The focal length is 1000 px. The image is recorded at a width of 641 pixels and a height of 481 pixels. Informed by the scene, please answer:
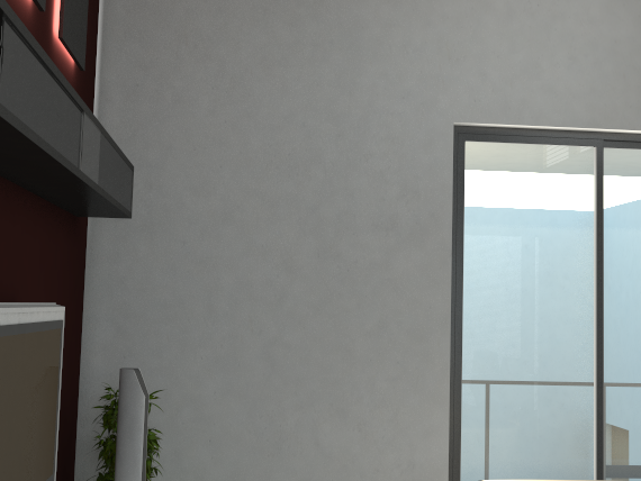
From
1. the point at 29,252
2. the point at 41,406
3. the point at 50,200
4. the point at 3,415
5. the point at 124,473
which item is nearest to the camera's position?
the point at 3,415

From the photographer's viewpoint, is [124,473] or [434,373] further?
[434,373]

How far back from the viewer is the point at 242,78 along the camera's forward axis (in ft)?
20.4

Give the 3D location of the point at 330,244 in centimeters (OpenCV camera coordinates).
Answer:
(6, 2, 620)

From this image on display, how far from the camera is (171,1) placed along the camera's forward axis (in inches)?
245

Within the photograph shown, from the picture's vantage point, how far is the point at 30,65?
2.96 meters

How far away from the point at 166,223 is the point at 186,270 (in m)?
0.31

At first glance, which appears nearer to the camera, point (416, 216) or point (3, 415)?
point (3, 415)

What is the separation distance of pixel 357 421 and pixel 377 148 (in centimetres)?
170

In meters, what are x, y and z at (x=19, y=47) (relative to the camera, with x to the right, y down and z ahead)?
(-0.85, -0.54, 2.81)

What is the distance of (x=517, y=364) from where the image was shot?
635cm

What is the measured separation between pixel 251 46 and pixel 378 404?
7.75 feet

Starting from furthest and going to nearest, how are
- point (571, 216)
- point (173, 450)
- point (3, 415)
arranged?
point (571, 216)
point (173, 450)
point (3, 415)

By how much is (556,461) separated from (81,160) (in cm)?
383

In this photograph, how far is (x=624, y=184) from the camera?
651 centimetres

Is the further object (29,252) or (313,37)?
(313,37)

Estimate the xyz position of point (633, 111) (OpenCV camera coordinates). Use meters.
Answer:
(2.04, -0.84, 6.42)

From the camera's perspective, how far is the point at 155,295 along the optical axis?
20.0 feet

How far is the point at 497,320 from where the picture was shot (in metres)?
6.36

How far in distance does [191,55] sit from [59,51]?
54.2 inches

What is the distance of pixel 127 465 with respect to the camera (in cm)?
513

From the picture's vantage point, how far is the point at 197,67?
6.21 metres

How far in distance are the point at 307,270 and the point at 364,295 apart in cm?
39
